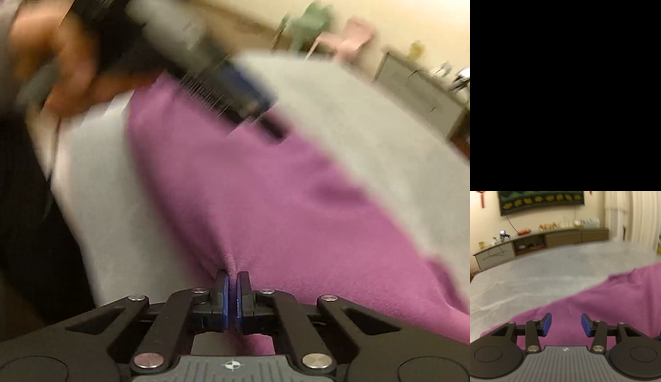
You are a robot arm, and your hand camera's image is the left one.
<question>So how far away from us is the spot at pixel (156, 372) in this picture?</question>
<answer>5 centimetres</answer>
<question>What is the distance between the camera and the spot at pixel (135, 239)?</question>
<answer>21 centimetres</answer>
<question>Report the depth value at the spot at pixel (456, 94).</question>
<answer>119 centimetres</answer>
